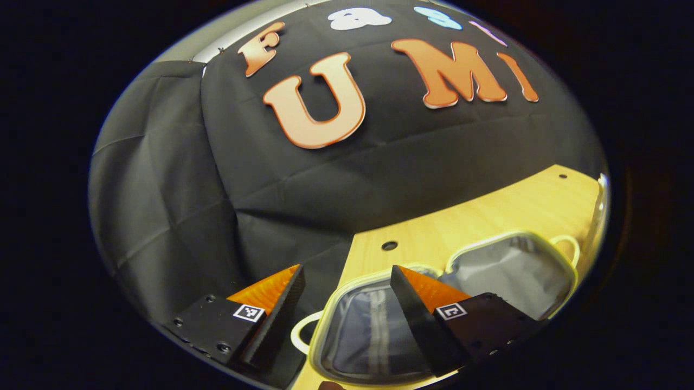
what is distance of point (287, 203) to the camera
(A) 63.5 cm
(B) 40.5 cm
A
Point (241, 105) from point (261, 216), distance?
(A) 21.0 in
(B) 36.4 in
A
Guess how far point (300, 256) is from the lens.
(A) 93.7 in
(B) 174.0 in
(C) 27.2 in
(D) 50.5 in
C
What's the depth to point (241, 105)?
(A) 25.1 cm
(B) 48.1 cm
B
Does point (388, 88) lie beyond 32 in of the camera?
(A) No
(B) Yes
A
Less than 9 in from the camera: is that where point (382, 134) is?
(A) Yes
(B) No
B
